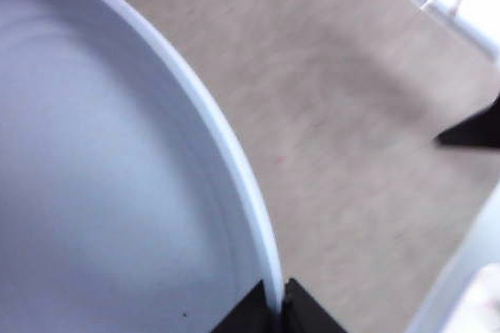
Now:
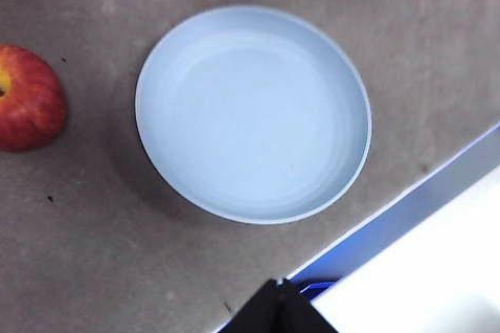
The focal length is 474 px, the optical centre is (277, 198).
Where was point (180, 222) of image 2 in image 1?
out of view
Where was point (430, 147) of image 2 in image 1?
out of view
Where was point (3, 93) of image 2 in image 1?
out of view
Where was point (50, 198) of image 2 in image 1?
out of view
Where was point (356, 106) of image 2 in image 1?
out of view
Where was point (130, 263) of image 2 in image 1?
out of view
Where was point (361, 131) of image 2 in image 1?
out of view
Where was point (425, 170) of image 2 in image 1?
out of view
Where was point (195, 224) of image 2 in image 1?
out of view
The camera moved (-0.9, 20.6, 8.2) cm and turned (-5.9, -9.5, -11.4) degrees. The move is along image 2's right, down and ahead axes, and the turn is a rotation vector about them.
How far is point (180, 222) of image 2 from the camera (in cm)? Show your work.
In image 1: out of view, so can't triangulate
Depth ≈ 37.7 cm
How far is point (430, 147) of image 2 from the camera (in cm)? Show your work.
In image 1: out of view, so can't triangulate
Depth ≈ 44.7 cm
